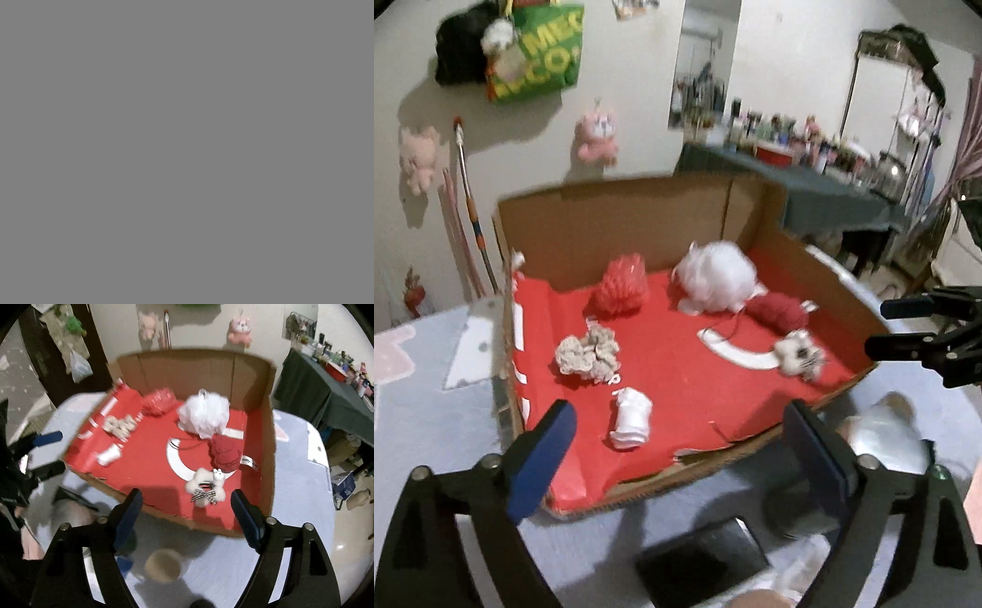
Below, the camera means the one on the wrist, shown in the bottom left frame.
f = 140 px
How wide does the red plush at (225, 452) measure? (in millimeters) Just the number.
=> 50
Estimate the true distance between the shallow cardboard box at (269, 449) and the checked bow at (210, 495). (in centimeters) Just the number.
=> 10.7
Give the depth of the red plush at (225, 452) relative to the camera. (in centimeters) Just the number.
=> 21.7
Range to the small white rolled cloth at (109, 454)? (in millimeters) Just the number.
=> 250
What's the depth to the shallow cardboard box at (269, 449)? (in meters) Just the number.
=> 0.180
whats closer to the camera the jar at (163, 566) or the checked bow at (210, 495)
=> jar
